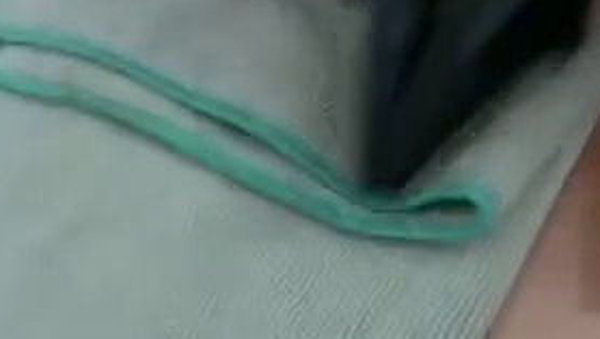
Estimate, in the real 3D scene, the distance from point <188, 324> to point <450, 188>. I need it in cm. A rough figure will do.
8
Depth of point <290, 184> from the viewer (cm)? A rough figure will do.
20
What's the depth of point <557, 130> in this frame (cm)? A rough figure will do.
20
